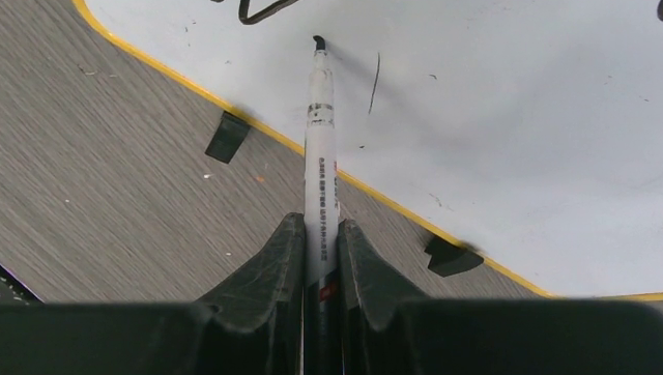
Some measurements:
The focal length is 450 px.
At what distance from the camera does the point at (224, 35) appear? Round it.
7in
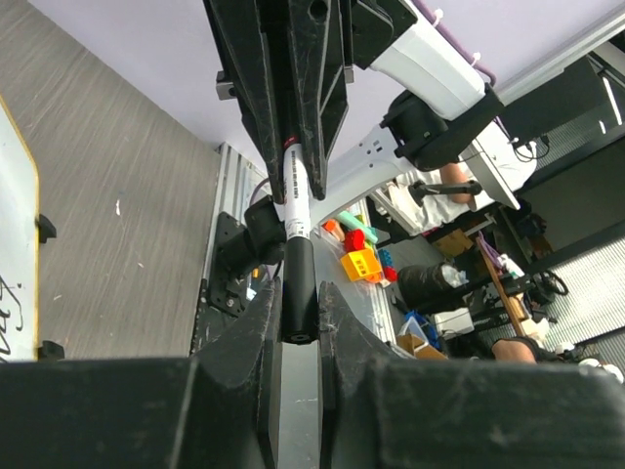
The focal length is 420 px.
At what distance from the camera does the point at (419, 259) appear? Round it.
176in
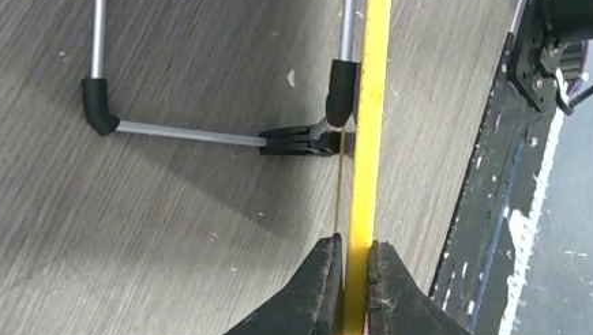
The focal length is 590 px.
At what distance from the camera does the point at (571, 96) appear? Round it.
24in
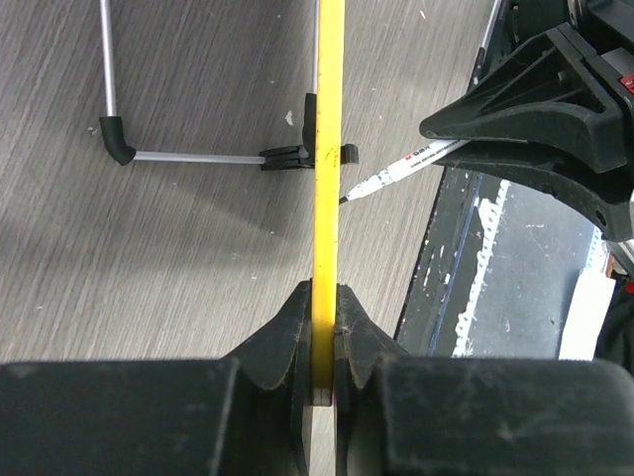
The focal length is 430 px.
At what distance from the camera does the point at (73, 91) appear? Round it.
9in
